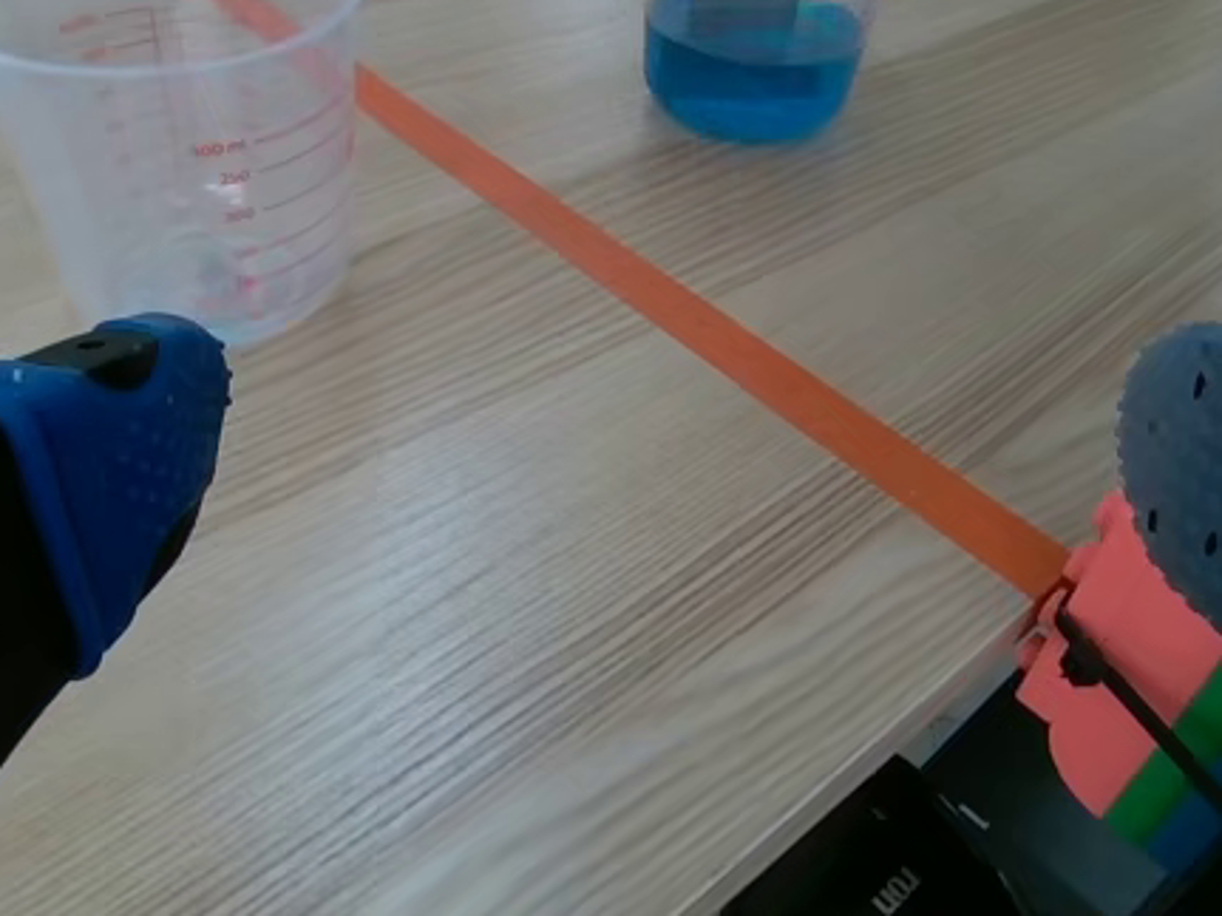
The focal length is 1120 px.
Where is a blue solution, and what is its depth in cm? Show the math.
Position in the image: (764, 83)
Opposite edges: (646, 55), (852, 78)
Size in pixels = sqrt((852 - 646)**2 + (78 - 55)**2) = 207 px
True size ~ 7.3 cm
Depth = focal length * true size / size in pixels = 1120 * 7.3 / 207 = 39.5 cm
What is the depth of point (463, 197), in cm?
36.1
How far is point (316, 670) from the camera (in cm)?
21.9
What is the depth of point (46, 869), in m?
0.185
